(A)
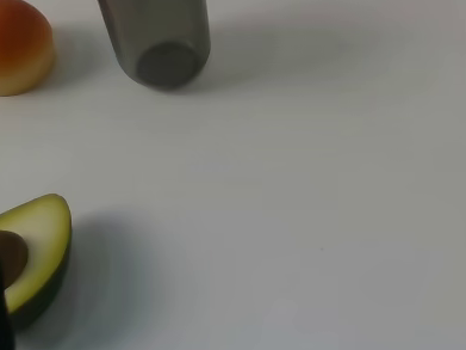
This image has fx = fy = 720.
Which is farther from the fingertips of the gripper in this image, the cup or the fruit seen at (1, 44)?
The fruit
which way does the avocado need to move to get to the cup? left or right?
Right
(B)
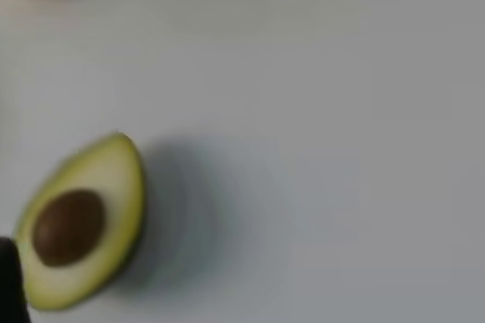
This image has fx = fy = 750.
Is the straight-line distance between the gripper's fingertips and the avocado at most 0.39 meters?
Yes
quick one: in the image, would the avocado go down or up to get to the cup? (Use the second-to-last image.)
Up
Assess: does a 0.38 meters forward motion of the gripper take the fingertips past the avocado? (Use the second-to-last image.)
Yes
